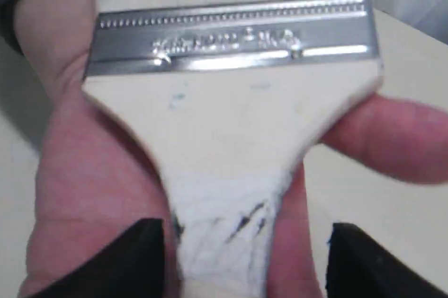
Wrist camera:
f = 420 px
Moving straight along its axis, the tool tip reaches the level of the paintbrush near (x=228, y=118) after 0.010 metres.
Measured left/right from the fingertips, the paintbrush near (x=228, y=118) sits 0.005 metres to the left.
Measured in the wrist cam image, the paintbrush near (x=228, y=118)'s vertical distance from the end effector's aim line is 0.037 metres up.
